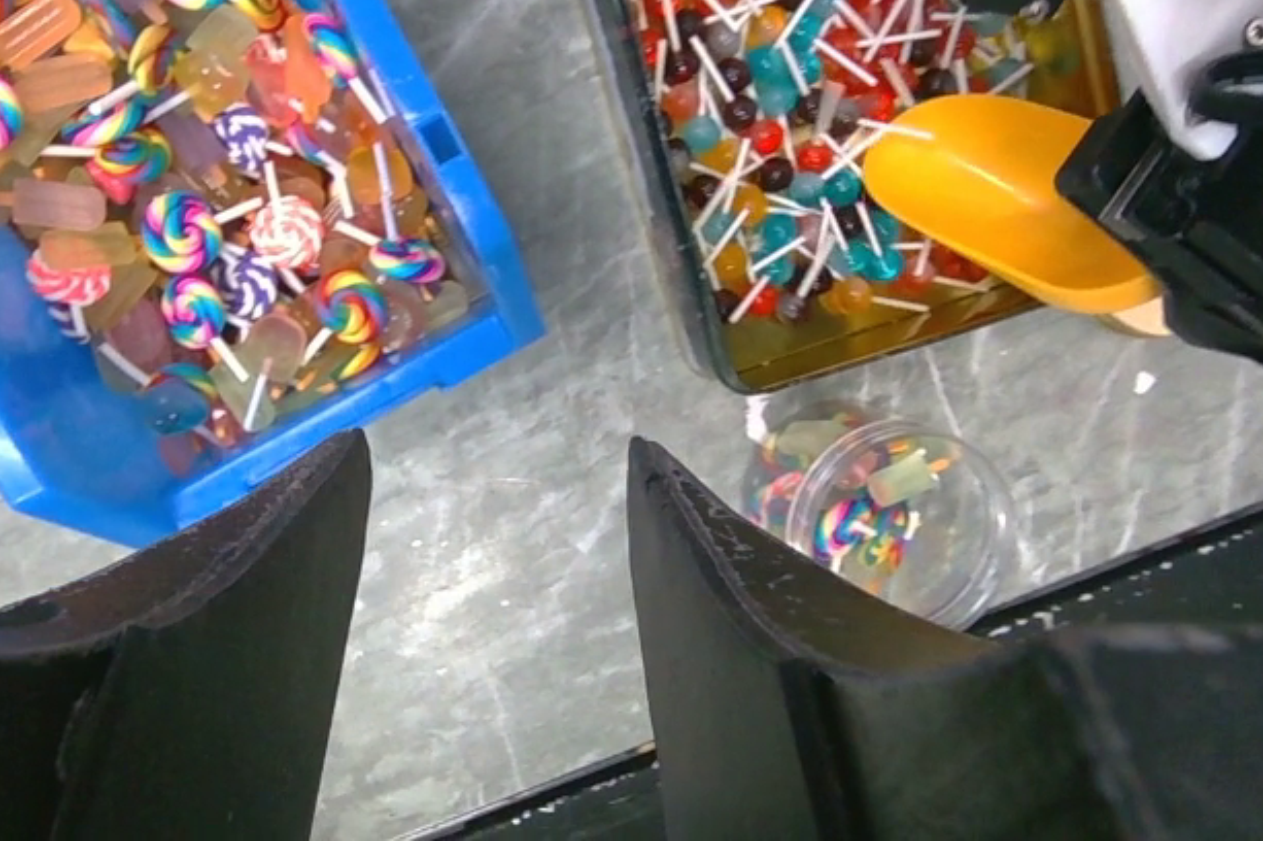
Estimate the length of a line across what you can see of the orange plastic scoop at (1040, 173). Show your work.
True span ≈ 5.9 cm
Opposite edges: (987, 269), (1074, 115)
Apparent span = sqrt((1074 - 987)^2 + (269 - 115)^2) = 177 px
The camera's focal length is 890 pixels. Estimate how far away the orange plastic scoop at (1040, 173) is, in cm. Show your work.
Distance from the camera = focal length * true span / apparent span = 890 * 5.9 / 177 = 29.7 cm
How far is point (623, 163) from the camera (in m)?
0.355
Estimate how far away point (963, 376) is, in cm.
38.0
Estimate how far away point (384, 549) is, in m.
0.359
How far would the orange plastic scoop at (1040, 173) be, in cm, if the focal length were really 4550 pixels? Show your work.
Distance from the camera = focal length * true span / apparent span = 4550 * 5.9 / 177 = 151.7 cm
